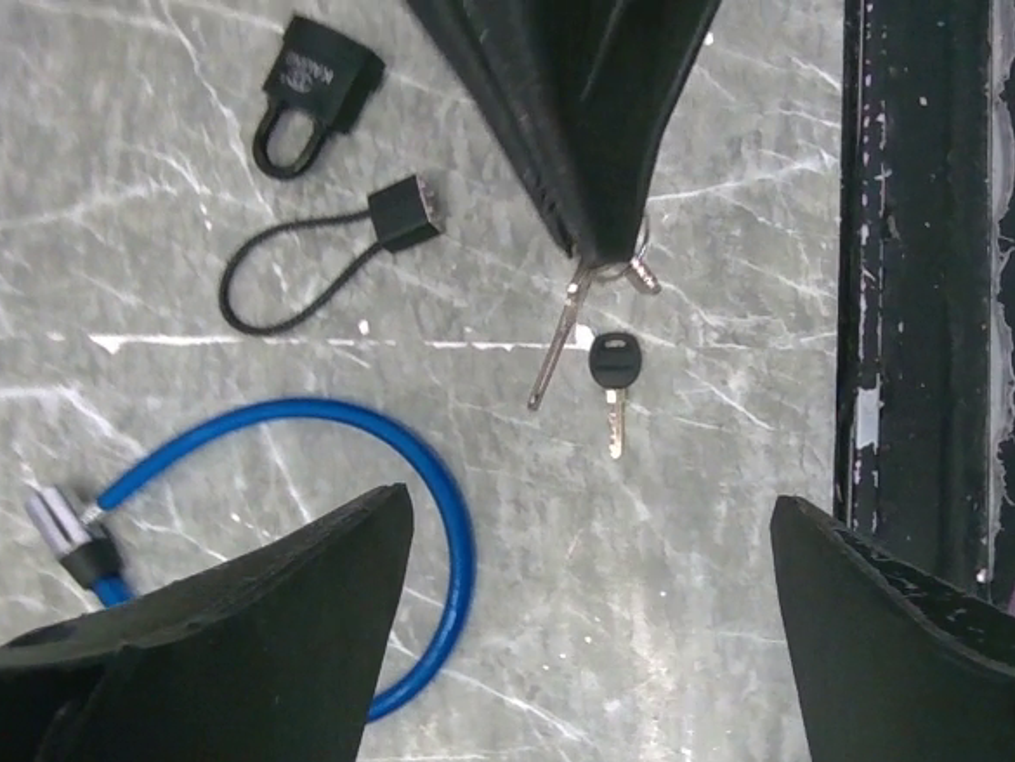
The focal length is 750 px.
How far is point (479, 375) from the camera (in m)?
0.40
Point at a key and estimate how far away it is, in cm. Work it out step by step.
Position in the image: (615, 356)
Edges: (615, 332), (615, 459)
Span in pixels = 459 − 332 = 127 px
Real span ≈ 6.5 cm
Depth = focal length × real span ÷ span in pixels = 750 × 6.5 ÷ 127 = 38.4 cm
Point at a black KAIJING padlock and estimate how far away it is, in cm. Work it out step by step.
Position in the image: (323, 78)
Edges: (265, 84), (351, 127)
Span in pixels = √((351 − 265)² + (127 − 84)²) = 96 px
Real span ≈ 5.2 cm
Depth = focal length × real span ÷ span in pixels = 750 × 5.2 ÷ 96 = 40.6 cm
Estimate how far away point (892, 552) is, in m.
0.36
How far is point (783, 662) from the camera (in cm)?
36.1
